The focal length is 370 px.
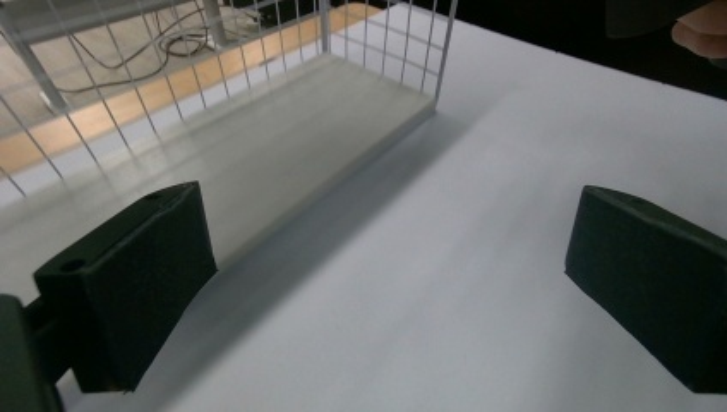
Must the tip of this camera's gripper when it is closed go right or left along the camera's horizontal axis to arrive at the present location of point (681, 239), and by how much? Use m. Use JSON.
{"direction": "right", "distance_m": 0.037}

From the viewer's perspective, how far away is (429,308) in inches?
9.10

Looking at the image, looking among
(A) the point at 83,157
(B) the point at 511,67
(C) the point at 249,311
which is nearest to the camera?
(C) the point at 249,311

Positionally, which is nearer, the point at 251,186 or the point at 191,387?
the point at 191,387

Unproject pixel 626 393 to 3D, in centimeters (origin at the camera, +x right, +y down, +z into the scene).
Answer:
(14.2, 10.2, 20.0)

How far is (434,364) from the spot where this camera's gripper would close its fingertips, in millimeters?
132

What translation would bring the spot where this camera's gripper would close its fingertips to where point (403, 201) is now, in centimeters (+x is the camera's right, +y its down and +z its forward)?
(2.2, -0.6, 18.2)

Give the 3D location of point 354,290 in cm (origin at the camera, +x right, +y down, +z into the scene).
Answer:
(-0.6, 5.4, 23.8)

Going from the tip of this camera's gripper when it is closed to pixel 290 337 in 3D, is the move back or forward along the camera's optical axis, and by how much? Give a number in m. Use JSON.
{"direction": "forward", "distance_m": 0.104}

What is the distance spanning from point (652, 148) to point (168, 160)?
433 mm

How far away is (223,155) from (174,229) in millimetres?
240

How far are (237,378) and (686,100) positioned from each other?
52.1cm

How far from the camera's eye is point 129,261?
0.066 m

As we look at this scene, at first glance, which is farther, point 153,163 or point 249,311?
point 153,163

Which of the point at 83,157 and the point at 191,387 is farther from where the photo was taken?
the point at 83,157

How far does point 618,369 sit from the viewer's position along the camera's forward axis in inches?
8.20

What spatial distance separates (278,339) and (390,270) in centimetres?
8.3

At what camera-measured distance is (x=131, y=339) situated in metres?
0.065

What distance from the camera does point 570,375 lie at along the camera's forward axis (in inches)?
8.08

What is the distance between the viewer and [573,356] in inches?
8.38

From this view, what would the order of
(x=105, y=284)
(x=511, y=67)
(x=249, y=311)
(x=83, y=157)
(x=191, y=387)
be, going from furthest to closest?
(x=511, y=67) → (x=83, y=157) → (x=249, y=311) → (x=191, y=387) → (x=105, y=284)

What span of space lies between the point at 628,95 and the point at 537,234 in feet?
0.862

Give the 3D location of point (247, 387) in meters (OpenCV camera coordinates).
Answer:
(-0.061, 0.096, 0.196)

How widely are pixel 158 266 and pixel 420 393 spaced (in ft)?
0.548

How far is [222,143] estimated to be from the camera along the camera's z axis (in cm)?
31.1

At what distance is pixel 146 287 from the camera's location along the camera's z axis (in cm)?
7.0

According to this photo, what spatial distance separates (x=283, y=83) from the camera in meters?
0.382
